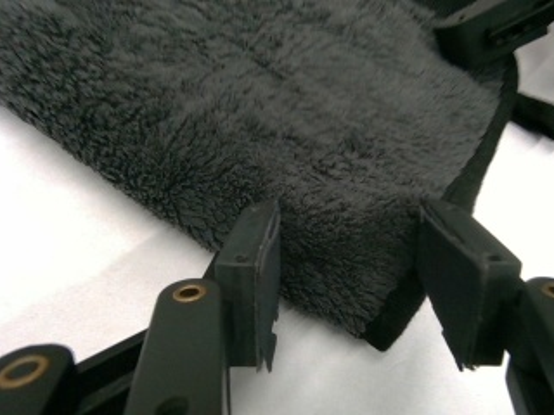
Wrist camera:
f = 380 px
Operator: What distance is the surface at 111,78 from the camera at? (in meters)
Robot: Close to 0.113 m.
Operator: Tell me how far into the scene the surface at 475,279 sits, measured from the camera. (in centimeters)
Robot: The surface at 475,279 sits about 6.7 cm away.
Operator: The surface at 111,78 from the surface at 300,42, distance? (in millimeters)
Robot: It comes to 68 mm.
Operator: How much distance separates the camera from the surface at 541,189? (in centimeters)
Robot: It's roughly 14.9 cm from the lens.
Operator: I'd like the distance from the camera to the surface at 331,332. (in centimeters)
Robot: Around 11.4 cm.
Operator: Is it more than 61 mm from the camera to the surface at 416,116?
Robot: yes
